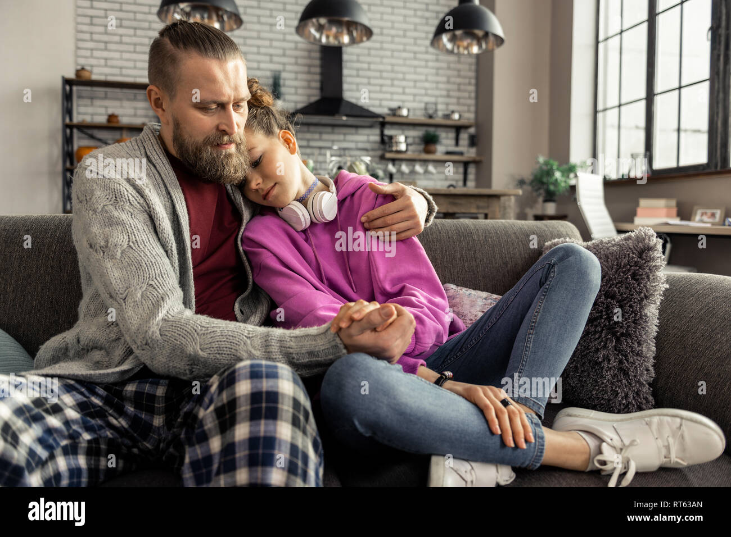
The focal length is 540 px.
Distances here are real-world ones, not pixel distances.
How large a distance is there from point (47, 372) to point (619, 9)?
572 centimetres

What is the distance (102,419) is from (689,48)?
4838mm

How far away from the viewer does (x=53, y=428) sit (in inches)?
36.5

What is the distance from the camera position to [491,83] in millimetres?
5699

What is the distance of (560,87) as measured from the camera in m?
5.54

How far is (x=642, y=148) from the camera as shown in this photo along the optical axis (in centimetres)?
479

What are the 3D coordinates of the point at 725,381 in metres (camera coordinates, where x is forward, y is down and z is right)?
(1.18, 0.24, 0.78)

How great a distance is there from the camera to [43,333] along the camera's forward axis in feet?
4.72

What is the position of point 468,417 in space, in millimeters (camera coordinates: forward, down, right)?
(984, 270, 186)

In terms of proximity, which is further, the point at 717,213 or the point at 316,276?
the point at 717,213

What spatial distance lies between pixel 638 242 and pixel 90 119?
17.7ft

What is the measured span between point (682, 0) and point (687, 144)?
1.15 metres

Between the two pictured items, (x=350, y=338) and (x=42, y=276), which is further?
(x=42, y=276)

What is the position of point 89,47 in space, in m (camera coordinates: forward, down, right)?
(5.25, -2.13, -2.66)

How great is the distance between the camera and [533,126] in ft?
18.9

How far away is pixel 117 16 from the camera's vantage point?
5246 millimetres

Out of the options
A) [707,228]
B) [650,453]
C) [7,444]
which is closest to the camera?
[7,444]

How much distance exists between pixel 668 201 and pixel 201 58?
3854 millimetres

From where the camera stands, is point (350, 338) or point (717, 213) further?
point (717, 213)

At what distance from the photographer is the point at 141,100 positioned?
535cm

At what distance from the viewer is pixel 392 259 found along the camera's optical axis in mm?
1408

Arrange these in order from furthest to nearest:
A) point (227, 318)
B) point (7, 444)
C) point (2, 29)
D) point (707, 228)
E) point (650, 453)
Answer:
1. point (2, 29)
2. point (707, 228)
3. point (227, 318)
4. point (650, 453)
5. point (7, 444)

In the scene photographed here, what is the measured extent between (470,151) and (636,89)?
5.79ft
